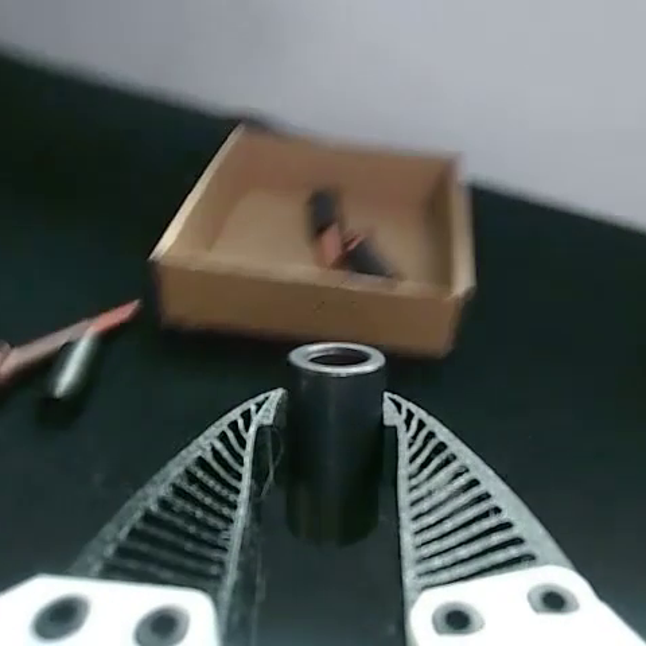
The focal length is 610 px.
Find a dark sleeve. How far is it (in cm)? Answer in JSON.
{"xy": [333, 444], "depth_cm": 12.1}
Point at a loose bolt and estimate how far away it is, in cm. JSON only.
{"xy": [73, 366], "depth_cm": 26.5}
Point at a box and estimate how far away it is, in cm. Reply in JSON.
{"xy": [316, 315], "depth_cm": 30.0}
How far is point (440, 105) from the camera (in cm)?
45.2
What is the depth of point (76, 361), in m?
0.268
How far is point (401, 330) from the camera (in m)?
0.297
